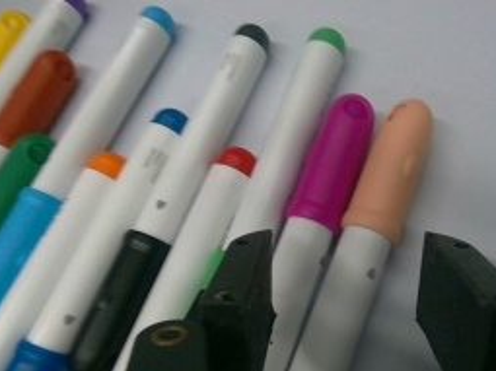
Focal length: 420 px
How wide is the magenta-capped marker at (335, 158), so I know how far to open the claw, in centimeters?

1.7

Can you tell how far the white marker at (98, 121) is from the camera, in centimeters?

15.9

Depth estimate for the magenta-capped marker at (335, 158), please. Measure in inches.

5.2

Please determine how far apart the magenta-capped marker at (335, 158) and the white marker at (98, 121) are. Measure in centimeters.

9.4

